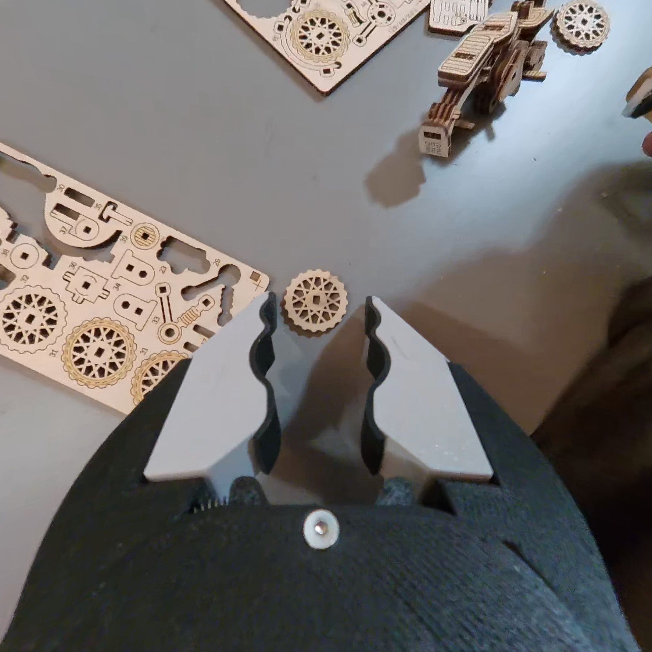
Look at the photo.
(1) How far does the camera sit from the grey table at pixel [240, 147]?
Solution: around 16.3 centimetres
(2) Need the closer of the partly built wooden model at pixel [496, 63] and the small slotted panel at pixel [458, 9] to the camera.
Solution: the partly built wooden model
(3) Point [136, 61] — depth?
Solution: around 16.5 centimetres
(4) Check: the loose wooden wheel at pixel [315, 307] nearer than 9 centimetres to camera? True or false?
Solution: false
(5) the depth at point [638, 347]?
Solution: around 14.4 centimetres
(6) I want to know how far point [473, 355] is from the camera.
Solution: around 15.5 centimetres
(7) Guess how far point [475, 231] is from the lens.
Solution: around 16.3 centimetres
